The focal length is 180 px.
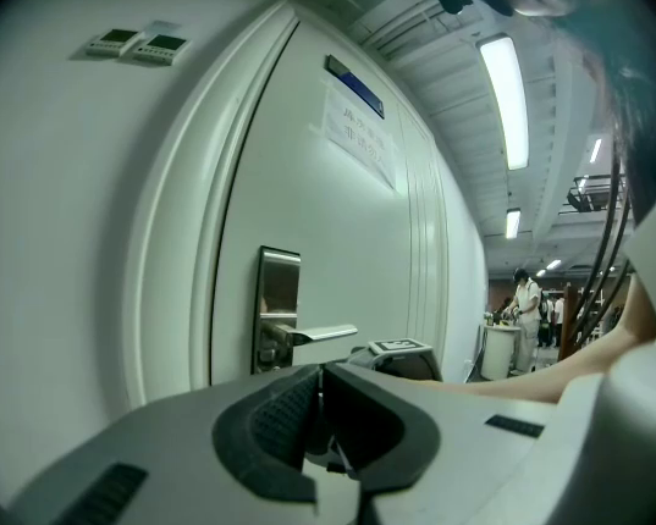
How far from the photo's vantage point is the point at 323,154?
37.3 centimetres

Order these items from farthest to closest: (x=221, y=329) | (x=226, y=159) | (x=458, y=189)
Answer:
(x=458, y=189), (x=226, y=159), (x=221, y=329)

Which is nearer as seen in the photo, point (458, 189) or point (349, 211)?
point (349, 211)

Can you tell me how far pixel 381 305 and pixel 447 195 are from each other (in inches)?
44.93

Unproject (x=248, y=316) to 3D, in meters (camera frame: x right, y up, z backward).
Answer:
(-0.115, -0.078, -0.246)

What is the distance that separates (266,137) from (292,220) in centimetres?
16.1

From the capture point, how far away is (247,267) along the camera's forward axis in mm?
252

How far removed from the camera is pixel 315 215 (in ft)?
1.13

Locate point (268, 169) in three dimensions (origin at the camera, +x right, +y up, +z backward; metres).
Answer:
(-0.099, 0.159, -0.287)

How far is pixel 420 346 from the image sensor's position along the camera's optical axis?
0.19m

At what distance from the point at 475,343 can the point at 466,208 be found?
192.4 cm

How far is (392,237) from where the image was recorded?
532mm

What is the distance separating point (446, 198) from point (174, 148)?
1.40m

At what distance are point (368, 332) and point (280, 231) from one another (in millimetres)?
311

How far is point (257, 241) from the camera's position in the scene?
0.27m

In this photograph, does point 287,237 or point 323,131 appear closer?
point 287,237

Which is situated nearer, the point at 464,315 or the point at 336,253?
the point at 336,253

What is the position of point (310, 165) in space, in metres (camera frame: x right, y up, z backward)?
(-0.033, 0.195, -0.349)

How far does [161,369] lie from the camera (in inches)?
5.91

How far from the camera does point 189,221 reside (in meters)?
0.20

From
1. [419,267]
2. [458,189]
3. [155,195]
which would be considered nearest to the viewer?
[155,195]

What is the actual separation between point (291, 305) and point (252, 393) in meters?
0.22

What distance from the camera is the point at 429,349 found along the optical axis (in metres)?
0.17
